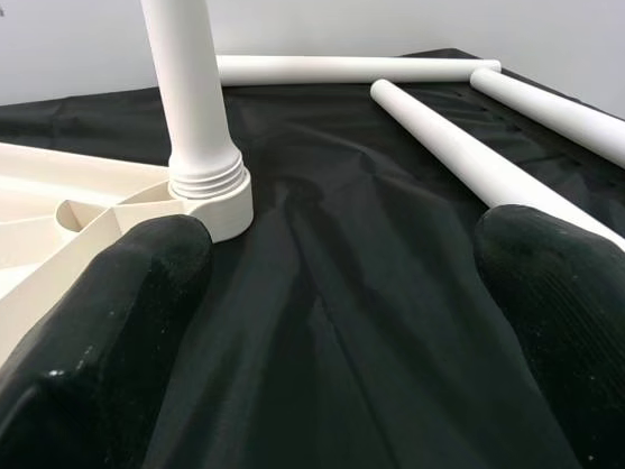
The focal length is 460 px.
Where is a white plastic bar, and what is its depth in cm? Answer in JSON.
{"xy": [205, 161], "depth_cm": 27.0}
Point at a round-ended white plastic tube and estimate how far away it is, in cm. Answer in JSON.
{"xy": [492, 177], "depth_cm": 31.5}
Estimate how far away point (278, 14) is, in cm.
56.5
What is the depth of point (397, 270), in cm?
26.6
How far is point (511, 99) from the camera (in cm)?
47.9
